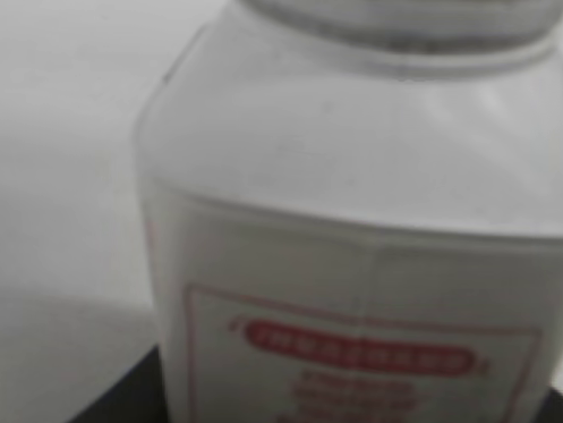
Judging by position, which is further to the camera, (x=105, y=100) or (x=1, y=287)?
(x=105, y=100)

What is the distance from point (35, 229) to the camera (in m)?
0.188

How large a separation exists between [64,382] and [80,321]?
19mm

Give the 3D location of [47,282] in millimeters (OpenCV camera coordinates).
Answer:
(-70, 21, 174)

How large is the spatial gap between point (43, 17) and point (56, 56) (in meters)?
0.040

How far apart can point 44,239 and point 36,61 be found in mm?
113

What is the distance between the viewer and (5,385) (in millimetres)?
152

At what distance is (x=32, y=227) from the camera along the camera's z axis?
0.620ft

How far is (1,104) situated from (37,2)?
0.097m

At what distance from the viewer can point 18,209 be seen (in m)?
0.194

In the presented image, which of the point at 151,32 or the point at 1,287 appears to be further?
the point at 151,32

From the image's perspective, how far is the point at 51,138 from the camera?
0.222 meters

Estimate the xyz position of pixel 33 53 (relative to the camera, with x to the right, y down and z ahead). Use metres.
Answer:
(-0.115, -0.073, 0.265)

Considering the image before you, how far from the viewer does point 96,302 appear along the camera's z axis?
17.2 cm

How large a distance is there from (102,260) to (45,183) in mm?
43

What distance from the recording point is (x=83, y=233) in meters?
0.190

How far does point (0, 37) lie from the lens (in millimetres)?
271

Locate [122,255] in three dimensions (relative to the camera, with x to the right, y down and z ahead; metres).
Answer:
(-0.051, 0.014, 0.186)

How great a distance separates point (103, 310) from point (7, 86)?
0.413ft

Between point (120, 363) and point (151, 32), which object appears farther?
point (151, 32)

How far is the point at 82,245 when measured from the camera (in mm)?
186
